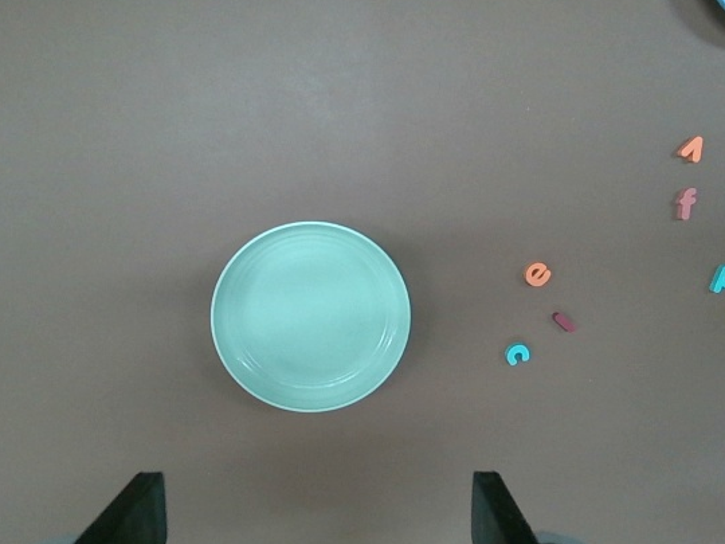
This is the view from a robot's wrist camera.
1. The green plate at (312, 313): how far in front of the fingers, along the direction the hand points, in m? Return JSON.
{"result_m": 0.375}
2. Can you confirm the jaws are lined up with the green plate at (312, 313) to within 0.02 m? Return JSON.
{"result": false}
